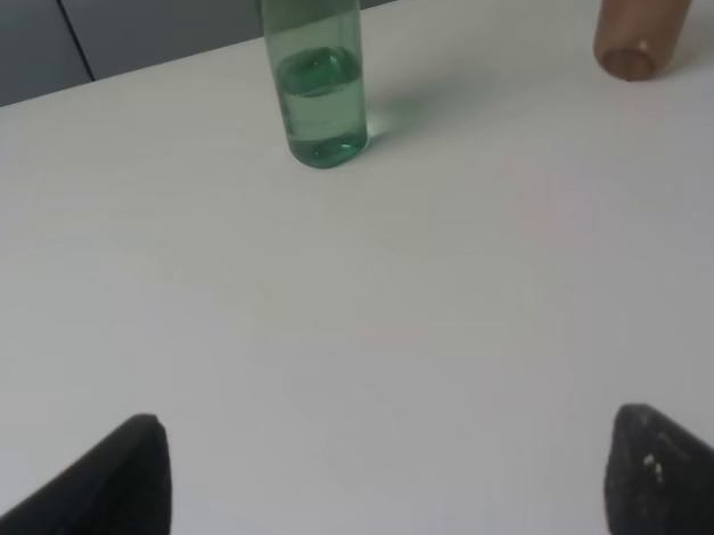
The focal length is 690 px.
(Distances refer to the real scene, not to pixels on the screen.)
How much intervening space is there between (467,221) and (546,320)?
0.09 meters

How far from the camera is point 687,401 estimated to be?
0.35 meters

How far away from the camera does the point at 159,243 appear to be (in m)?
0.47

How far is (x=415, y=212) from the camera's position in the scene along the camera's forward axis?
463mm

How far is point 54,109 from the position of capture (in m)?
0.58

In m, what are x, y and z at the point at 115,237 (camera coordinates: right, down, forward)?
(-0.167, -0.021, 0.480)

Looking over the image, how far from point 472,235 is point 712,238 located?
0.467ft

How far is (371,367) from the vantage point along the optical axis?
1.259 ft

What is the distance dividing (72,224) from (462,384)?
300 mm

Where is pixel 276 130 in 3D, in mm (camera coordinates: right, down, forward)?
(-63, -108, 542)

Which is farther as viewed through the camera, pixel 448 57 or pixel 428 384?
pixel 448 57

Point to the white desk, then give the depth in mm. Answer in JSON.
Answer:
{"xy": [357, 311], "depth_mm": 411}

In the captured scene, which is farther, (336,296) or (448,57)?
(448,57)

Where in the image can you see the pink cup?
(638, 38)

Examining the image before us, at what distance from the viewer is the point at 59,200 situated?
1.675 feet

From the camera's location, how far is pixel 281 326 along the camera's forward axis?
0.41 meters

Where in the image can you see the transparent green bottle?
(320, 95)

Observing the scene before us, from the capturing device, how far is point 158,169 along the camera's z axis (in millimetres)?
527

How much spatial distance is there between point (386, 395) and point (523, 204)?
0.17m
